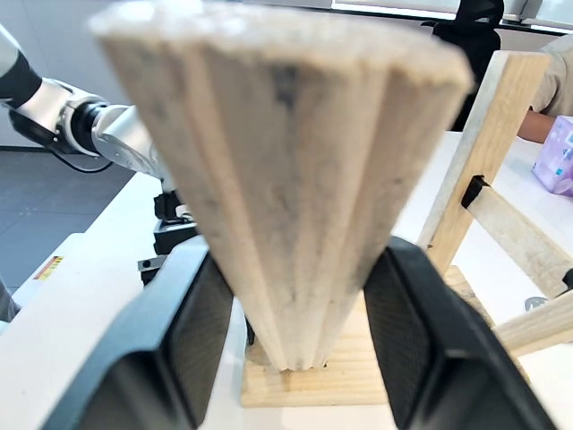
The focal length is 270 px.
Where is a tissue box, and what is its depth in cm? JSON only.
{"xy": [553, 165], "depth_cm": 51.3}
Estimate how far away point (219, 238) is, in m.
0.063
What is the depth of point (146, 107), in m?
0.045
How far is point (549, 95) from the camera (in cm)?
72.1
